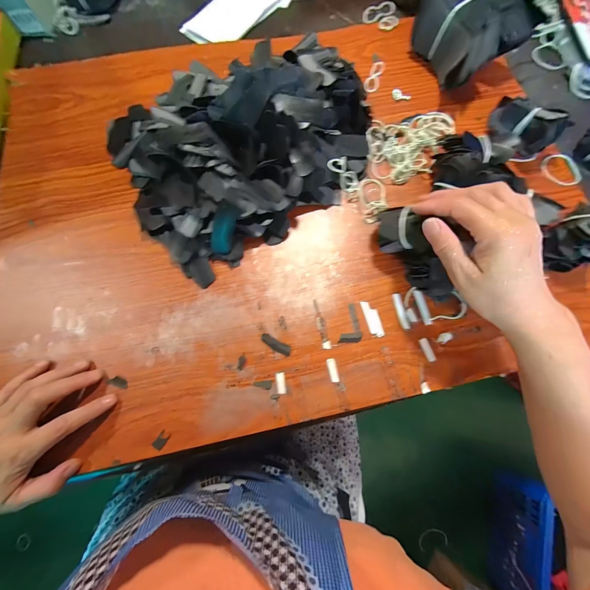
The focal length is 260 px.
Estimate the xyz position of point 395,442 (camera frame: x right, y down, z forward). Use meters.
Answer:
(0.394, 0.576, 1.031)

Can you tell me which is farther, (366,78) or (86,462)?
(366,78)

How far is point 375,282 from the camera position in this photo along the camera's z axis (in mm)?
341

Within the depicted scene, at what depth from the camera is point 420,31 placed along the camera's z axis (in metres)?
0.422

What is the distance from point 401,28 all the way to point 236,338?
619 mm

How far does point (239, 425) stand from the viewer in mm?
294

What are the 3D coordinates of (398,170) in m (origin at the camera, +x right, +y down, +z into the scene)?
(0.147, -0.177, 0.375)

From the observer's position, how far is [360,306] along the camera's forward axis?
331 mm

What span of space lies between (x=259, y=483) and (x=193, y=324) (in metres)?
0.235

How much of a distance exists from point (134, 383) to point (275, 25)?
2.105ft

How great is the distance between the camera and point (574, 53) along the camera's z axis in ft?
1.498

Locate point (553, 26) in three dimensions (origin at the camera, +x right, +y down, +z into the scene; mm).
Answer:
(466, -484, 475)

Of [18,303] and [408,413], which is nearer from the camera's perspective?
[18,303]

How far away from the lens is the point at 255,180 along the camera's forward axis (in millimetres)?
331

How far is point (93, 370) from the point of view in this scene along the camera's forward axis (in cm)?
30.6

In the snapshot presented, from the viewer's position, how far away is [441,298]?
0.311 meters

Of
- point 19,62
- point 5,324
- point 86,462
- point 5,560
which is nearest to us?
point 86,462

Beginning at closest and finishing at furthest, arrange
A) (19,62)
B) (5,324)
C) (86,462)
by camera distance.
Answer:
(86,462) < (5,324) < (19,62)

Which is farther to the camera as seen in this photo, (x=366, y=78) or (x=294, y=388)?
(x=366, y=78)

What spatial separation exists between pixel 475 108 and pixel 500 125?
0.071 m

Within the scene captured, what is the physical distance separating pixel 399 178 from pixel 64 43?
628mm

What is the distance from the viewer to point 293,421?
0.295 m

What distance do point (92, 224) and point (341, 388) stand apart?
1.286 feet
